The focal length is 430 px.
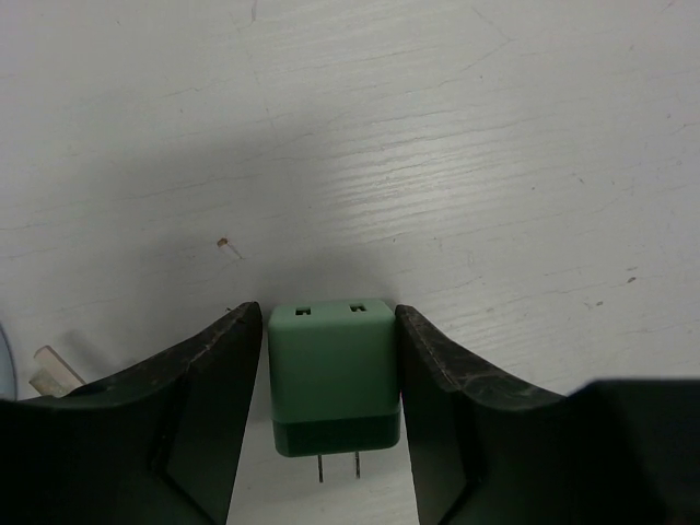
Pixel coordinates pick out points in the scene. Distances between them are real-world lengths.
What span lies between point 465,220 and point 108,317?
0.13m

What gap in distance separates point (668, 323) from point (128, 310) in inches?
7.98

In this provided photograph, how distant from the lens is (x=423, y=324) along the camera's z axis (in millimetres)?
121

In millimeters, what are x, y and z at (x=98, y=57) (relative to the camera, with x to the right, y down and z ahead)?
(-77, -67, 135)

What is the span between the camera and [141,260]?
146 millimetres

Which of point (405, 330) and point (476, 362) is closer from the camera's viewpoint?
point (476, 362)

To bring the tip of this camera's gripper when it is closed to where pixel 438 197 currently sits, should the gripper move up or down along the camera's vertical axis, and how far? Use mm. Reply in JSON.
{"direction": "up", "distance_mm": 41}

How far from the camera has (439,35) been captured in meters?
0.14

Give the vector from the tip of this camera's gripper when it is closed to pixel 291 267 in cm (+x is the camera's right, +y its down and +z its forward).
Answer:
(-1.2, -1.6, 0.1)

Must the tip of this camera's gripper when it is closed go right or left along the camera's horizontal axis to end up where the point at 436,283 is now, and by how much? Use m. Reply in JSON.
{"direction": "right", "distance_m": 0.040}

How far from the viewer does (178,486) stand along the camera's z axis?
77mm

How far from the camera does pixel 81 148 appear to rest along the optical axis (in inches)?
5.46

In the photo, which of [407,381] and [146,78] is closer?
[407,381]

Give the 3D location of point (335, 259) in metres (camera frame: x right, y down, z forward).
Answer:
(-0.002, -0.002, 0.151)

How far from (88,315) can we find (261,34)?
0.364 feet

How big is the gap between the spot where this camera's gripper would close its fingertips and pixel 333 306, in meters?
0.007

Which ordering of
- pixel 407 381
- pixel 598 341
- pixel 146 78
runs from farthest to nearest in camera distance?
pixel 598 341 → pixel 146 78 → pixel 407 381

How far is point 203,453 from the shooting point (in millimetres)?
90

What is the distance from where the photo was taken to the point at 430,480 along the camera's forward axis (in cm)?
8.7

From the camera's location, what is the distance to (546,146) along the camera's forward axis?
0.15 m

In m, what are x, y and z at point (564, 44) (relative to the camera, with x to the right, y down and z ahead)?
(0.077, -0.077, 0.147)

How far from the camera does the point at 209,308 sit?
0.15 m

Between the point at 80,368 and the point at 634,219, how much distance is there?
208 mm

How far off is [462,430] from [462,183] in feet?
0.35

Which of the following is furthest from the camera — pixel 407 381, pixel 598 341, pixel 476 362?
pixel 598 341

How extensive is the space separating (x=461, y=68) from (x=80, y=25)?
12.3 centimetres
